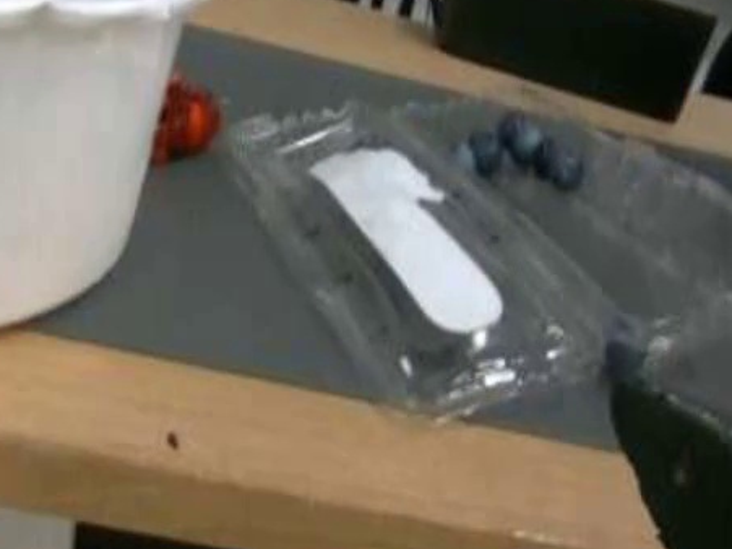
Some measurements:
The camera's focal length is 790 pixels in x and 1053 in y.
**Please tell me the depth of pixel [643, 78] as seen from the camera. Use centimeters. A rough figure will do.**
81 centimeters

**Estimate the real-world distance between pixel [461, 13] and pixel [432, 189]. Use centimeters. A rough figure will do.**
41 centimeters

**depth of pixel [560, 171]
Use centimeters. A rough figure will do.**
48 centimeters

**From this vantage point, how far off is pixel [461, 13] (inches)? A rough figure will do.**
31 inches

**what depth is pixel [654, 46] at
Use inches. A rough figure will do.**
31 inches

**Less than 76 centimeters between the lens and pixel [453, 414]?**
Yes

